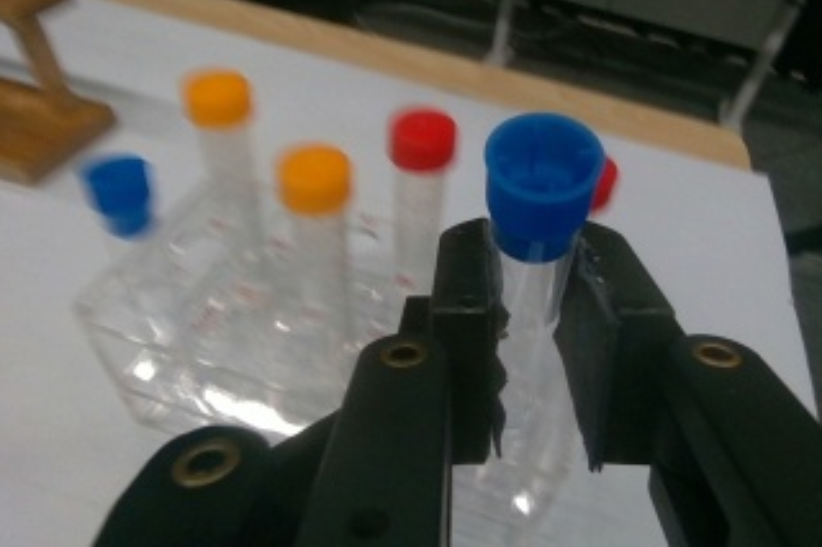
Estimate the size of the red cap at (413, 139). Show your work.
Actual size ≈ 1.8 cm
Edge pixels: (391, 139), (453, 139)
Size in the image = 453 − 391 = 62 px
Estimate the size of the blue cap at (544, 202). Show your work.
Actual size ≈ 2.0 cm
Edge pixels: (544, 114), (544, 260)
Size in the image = 260 − 114 = 146 px
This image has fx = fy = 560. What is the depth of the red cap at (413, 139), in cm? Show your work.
Distance = focal length × actual size ÷ size in the image = 560 × 1.8 ÷ 62 = 16.3 cm
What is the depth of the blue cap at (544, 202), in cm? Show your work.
Distance = focal length × actual size ÷ size in the image = 560 × 2.0 ÷ 146 = 7.7 cm
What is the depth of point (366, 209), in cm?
32.5
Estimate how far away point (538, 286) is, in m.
0.08
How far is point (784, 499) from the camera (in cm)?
4.9
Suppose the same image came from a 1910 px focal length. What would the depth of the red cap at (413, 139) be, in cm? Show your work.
Distance = focal length × actual size ÷ size in the image = 1910 × 1.8 ÷ 62 = 55.5 cm
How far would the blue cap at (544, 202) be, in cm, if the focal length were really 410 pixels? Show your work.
Distance = focal length × actual size ÷ size in the image = 410 × 2.0 ÷ 146 = 5.6 cm
